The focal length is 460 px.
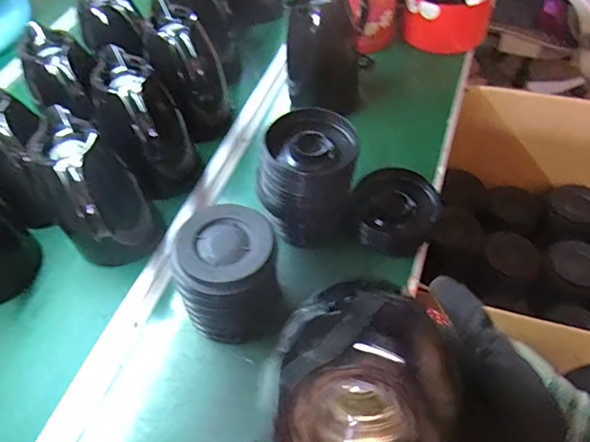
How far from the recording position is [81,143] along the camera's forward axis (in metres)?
0.574

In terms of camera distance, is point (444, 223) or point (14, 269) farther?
point (444, 223)

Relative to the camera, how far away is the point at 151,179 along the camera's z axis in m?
0.715

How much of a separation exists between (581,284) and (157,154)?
857 millimetres

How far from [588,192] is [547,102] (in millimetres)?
219

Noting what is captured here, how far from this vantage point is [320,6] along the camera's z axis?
720mm

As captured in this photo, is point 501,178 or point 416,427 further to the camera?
point 501,178

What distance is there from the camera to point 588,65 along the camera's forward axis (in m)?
1.429

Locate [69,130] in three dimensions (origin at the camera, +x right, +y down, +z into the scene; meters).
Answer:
(-0.287, -0.116, 0.589)

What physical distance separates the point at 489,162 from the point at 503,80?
3.010 ft

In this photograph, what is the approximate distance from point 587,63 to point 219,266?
144.2cm

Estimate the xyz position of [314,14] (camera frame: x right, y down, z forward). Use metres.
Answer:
(0.031, -0.324, 0.724)

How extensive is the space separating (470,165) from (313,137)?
0.656 meters

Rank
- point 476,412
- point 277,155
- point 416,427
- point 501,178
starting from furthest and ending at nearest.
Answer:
1. point 501,178
2. point 277,155
3. point 476,412
4. point 416,427

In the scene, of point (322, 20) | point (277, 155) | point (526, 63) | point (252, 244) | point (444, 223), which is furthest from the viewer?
point (526, 63)

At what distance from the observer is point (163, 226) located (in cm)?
73.3

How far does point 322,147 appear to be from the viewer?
0.606m

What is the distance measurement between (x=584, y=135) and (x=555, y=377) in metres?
0.859

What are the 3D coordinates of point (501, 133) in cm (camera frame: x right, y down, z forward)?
(44.7, -19.0, 99.6)

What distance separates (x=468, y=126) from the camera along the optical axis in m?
1.029

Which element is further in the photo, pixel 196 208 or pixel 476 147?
pixel 476 147

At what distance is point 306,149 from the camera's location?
1.955 feet

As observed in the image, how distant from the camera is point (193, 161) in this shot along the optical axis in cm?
77.7
